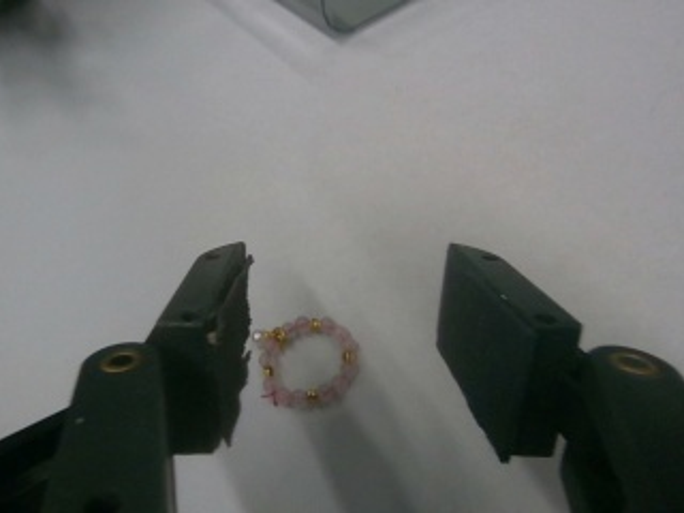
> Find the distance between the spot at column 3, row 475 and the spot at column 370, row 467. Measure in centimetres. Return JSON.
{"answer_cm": 8.3}
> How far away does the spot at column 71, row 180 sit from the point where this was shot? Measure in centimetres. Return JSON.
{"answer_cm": 18.3}
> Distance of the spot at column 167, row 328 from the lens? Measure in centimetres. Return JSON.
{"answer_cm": 6.9}
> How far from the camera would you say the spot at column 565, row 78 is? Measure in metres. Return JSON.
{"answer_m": 0.191}
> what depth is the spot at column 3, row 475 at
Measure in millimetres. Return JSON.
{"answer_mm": 55}
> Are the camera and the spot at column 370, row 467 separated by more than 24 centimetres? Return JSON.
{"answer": false}
